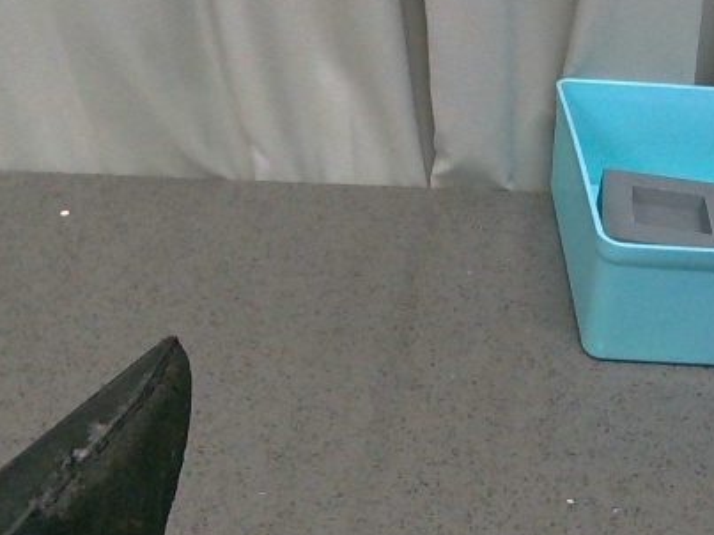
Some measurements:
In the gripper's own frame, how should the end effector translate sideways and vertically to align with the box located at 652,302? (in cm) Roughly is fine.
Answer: It's 14 centimetres right and 19 centimetres down.
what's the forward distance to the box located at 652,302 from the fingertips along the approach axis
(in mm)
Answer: Approximately 270 millimetres.
